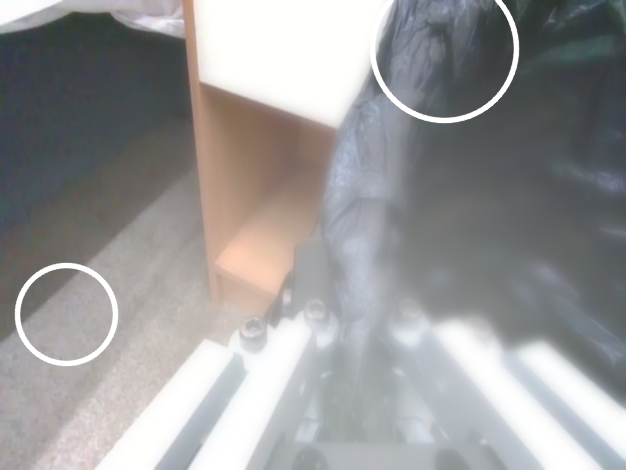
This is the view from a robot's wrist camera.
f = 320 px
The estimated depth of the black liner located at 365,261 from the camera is 9.2 cm.
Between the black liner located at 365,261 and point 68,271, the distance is 63.4 cm.
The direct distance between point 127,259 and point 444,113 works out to 59.8 cm.
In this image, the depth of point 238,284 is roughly 50.8 cm.
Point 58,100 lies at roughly 33.8 cm from the camera.
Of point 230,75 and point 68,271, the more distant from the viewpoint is point 68,271.
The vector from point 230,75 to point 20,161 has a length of 23.5 cm.
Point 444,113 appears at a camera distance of 12.9 cm.
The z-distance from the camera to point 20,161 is 32.8 cm.
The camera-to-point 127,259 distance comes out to 57.6 cm.
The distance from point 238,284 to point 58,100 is 28.5 cm.
